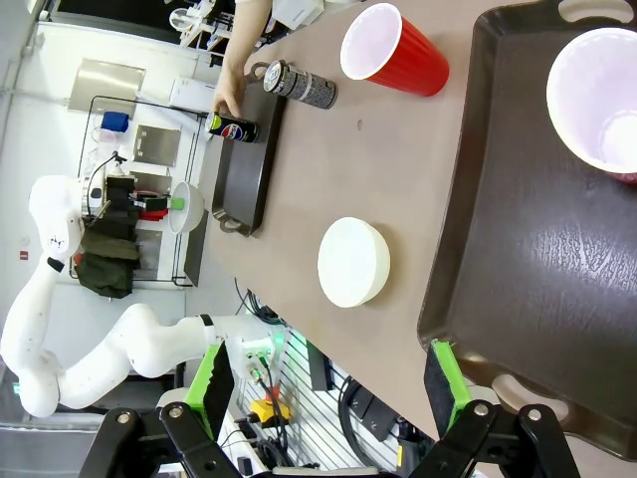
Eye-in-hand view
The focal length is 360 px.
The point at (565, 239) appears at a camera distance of 0.269 metres.
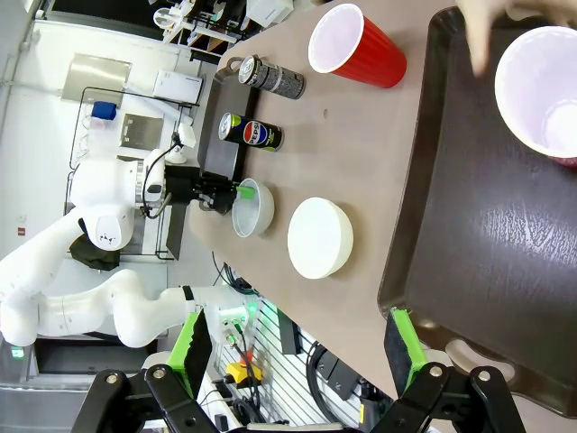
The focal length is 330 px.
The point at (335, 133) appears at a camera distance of 0.493 metres.
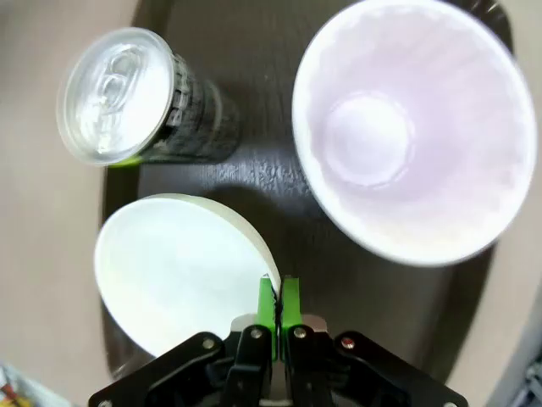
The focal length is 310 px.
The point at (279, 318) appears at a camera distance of 0.136 metres.
